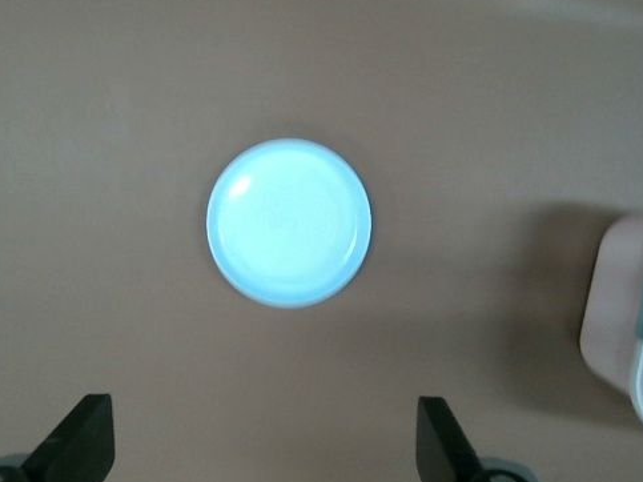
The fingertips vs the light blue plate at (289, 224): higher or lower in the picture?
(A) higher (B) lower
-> (B)
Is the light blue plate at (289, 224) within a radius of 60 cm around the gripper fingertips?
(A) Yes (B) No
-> (A)
